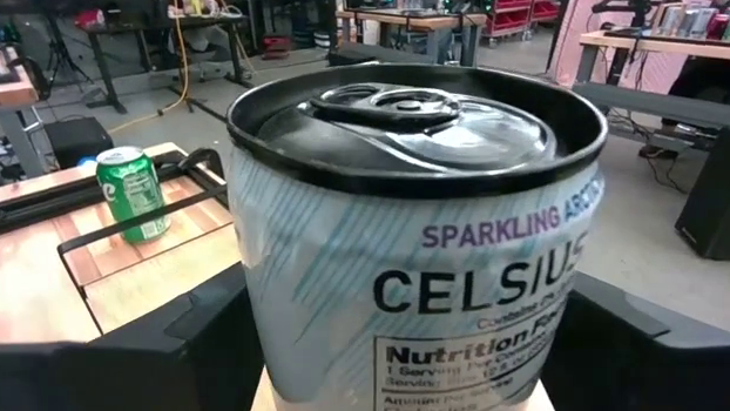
depth from camera for the spot at [135, 40]
[meters] Tell me briefly.
I'd say 3.91 m.
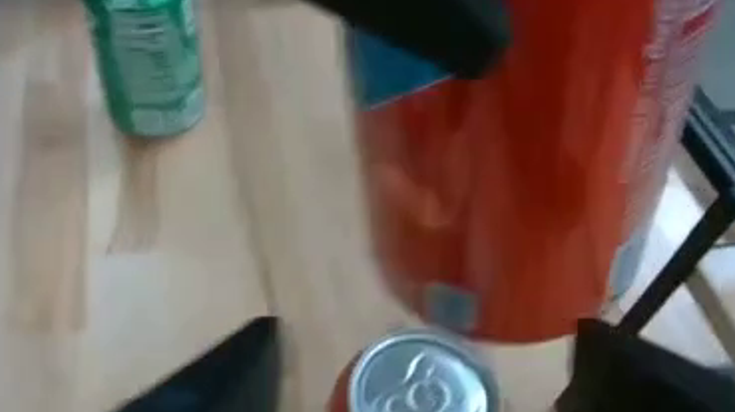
depth from camera for the spot at [652, 74]
[meters] Tell me briefly.
I'd say 0.10 m.
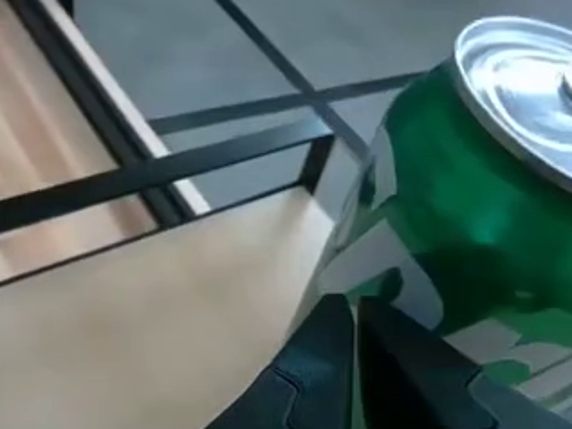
depth from camera for the spot at [401, 370]
[meters] Tell me briefly.
I'd say 0.07 m.
